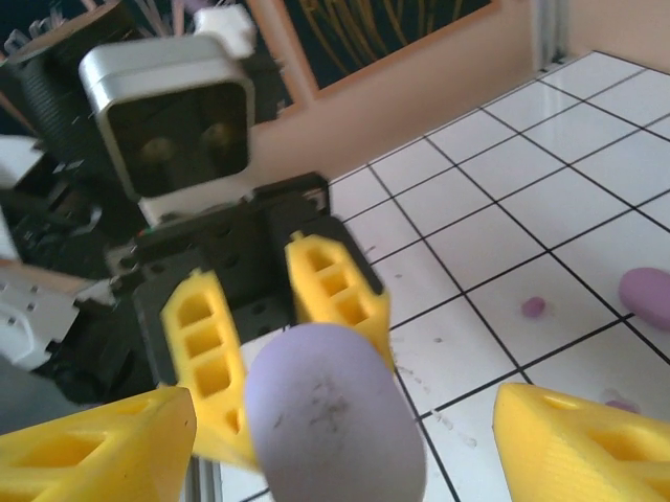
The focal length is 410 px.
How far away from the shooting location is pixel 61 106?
0.179 m

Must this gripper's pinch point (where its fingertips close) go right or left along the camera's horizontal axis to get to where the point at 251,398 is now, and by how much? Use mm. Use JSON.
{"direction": "left", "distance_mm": 24}

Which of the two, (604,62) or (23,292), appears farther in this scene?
(604,62)

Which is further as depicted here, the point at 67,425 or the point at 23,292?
the point at 23,292

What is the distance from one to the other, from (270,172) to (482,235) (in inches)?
14.88

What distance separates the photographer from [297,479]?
95 mm

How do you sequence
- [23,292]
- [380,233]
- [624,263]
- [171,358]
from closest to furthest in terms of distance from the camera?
[171,358] → [23,292] → [624,263] → [380,233]

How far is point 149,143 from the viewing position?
118 mm

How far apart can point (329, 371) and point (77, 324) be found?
14.72 inches

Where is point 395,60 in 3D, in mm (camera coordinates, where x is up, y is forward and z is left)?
(312, 658, -97)

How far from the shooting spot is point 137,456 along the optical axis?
70 mm

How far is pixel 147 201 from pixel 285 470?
0.111m

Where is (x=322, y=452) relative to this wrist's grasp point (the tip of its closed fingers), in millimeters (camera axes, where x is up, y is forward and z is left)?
(-12, 3, 5)

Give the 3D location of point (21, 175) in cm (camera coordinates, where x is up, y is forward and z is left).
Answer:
(4.6, 23.6, 18.1)

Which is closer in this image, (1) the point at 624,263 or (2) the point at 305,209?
(2) the point at 305,209

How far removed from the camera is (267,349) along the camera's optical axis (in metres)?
0.118

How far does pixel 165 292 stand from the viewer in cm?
13.6

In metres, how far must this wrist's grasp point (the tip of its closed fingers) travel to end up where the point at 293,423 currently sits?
0.016

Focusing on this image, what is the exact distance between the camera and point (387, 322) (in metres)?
0.140

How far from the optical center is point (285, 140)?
0.681 m

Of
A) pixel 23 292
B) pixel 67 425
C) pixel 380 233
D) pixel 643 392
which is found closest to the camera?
pixel 67 425

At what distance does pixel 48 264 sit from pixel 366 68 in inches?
22.14

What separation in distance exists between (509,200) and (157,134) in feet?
1.537

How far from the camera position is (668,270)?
0.375 m

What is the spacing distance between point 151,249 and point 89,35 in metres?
0.106

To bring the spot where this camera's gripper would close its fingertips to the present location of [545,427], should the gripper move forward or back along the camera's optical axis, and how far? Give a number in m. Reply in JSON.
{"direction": "back", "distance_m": 0.022}

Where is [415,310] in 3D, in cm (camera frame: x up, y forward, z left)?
(-5.9, 44.7, -8.7)
